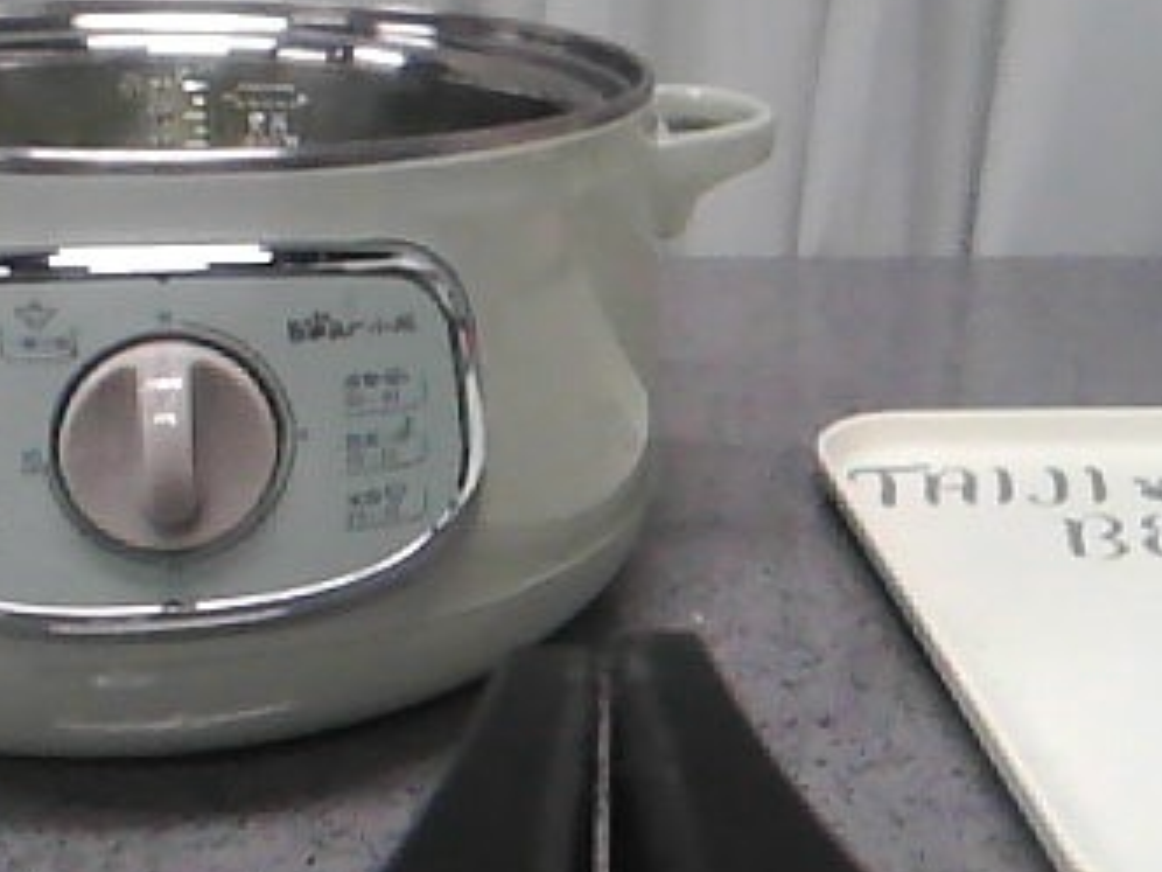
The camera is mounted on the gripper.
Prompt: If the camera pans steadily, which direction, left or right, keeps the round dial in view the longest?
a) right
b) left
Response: b)

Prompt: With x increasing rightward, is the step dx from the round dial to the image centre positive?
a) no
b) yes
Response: b)

